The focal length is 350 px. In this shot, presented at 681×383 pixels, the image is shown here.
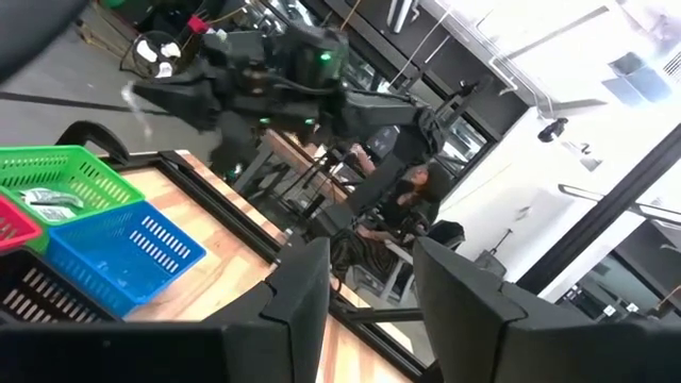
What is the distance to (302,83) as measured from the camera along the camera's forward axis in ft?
1.354

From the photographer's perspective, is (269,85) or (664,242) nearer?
(269,85)

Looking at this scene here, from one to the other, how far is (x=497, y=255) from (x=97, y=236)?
3909 mm

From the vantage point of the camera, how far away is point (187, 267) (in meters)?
0.415

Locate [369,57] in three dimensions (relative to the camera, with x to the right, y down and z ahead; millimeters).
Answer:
(301, -1526, 3832)

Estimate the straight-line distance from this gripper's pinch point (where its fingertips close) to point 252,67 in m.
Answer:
0.324

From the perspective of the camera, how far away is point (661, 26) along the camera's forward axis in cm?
214.3

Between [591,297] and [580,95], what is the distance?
84.02 inches

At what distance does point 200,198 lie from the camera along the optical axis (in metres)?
0.689

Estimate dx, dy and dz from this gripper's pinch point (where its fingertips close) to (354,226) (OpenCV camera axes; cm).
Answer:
(1.4, 4.3, 58.4)

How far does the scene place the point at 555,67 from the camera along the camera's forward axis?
11.321 ft

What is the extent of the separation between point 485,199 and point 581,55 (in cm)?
159.7

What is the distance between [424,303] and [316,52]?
358 millimetres

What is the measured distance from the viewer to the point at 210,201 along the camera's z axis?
694 millimetres

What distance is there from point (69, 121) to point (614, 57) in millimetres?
3628

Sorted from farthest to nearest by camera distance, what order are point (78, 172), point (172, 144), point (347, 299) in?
point (172, 144)
point (347, 299)
point (78, 172)

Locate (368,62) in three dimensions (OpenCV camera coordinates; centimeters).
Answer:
(28.9, -148.1, 384.0)

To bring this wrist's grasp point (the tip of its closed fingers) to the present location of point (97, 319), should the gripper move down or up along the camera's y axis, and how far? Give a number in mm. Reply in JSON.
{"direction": "down", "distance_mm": 90}

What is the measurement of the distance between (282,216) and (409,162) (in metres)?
2.143

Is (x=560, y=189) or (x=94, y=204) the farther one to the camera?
(x=560, y=189)

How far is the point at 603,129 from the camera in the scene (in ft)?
11.405

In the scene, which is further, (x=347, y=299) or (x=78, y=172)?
(x=347, y=299)

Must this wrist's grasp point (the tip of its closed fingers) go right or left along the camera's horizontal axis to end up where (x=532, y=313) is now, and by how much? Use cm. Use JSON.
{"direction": "right", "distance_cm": 2.4}

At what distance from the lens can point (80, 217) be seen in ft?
1.160

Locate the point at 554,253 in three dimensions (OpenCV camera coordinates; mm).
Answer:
(404, 112, 652)

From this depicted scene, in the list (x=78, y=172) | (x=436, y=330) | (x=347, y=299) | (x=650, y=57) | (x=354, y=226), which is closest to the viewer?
(x=436, y=330)

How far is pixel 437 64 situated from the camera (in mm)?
3812
